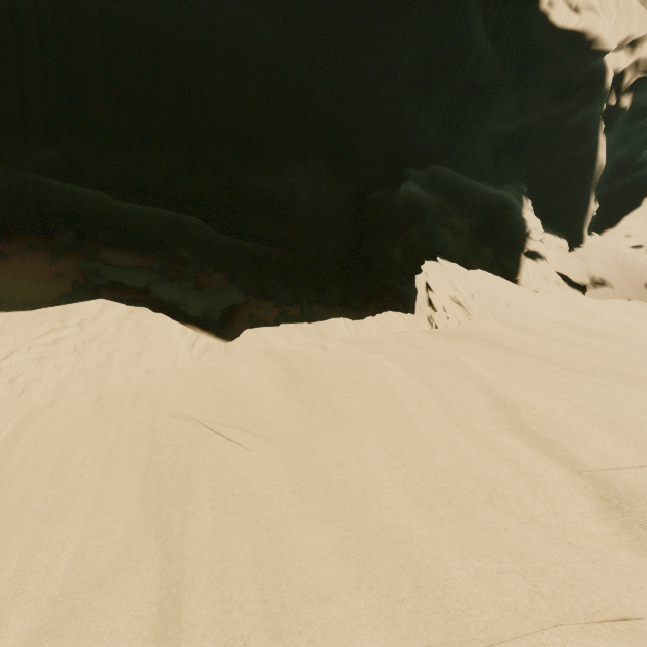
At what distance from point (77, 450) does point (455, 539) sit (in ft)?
15.1

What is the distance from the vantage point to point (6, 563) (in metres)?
3.08

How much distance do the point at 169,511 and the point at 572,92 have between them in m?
39.2

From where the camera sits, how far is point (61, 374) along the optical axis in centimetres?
778

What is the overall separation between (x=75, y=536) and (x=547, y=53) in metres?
37.9

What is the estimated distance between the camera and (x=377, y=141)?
2347cm

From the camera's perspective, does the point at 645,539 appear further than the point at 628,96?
No

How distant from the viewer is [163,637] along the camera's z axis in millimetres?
2258

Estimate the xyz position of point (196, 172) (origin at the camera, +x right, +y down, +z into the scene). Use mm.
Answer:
(-7311, -8709, 18641)

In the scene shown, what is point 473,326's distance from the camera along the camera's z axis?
18.8 feet

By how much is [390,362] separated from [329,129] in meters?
21.9

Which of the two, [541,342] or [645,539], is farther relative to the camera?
[541,342]

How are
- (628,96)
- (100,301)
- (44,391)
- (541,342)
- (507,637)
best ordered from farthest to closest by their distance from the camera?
(628,96) > (100,301) > (44,391) > (541,342) > (507,637)

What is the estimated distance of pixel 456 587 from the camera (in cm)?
211

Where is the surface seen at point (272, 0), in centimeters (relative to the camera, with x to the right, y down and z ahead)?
(-277, -1754, 1756)

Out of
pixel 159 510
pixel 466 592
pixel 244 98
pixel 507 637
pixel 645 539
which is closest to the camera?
pixel 507 637

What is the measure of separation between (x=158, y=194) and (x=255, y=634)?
20.5m

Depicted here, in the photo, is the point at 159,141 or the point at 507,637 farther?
the point at 159,141

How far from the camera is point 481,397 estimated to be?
3.52 m

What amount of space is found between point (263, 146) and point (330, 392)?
65.9ft

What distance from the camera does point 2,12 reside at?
1345 centimetres

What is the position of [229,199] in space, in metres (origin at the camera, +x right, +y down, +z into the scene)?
(-5.62, -7.44, 19.44)

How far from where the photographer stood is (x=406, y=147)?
24.7 metres
